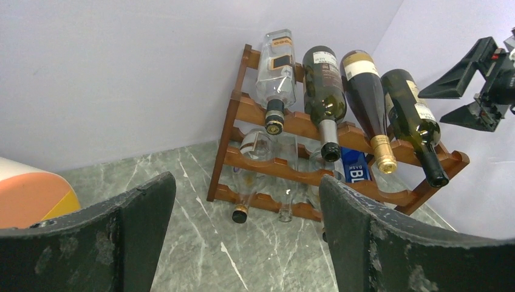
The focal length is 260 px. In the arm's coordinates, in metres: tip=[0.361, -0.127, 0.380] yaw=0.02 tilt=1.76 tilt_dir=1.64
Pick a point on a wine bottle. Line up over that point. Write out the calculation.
Wine bottle: at (324, 100)
Where the gripper would land: below the image
Error right in the image ≈ 0.145 m
Error up in the image ≈ 0.294 m
Image right, in the arm's axes = (cos(yaw), sin(yaw)) = (cos(0.02), sin(0.02)) = (1.000, 0.020)
Image up, in the arm's axes = (-sin(yaw), cos(yaw)) = (-0.020, 1.000)
Move = error right × image right + error up × image up = 0.145 × (1.000, 0.020) + 0.294 × (-0.020, 1.000) = (0.139, 0.297) m
Goal = tip + move = (0.361, -0.127) + (0.139, 0.297) = (0.500, 0.170) m
Distance to move = √(0.139² + 0.297²) = 0.328 m
Lined up already (within 0.02 m)? 0.328 ≥ 0.02, so no
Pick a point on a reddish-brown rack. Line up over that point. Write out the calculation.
Reddish-brown rack: at (243, 109)
Where the gripper would land: below the image
Error right in the image ≈ 0.012 m
Error up in the image ≈ 0.257 m
Image right, in the arm's axes = (cos(yaw), sin(yaw)) = (cos(0.02), sin(0.02)) = (1.000, 0.020)
Image up, in the arm's axes = (-sin(yaw), cos(yaw)) = (-0.020, 1.000)
Move = error right × image right + error up × image up = 0.012 × (1.000, 0.020) + 0.257 × (-0.020, 1.000) = (0.007, 0.257) m
Goal = tip + move = (0.361, -0.127) + (0.007, 0.257) = (0.368, 0.130) m
Distance to move = √(0.007² + 0.257²) = 0.257 m
Lined up already (within 0.02 m)? 0.257 ≥ 0.02, so no
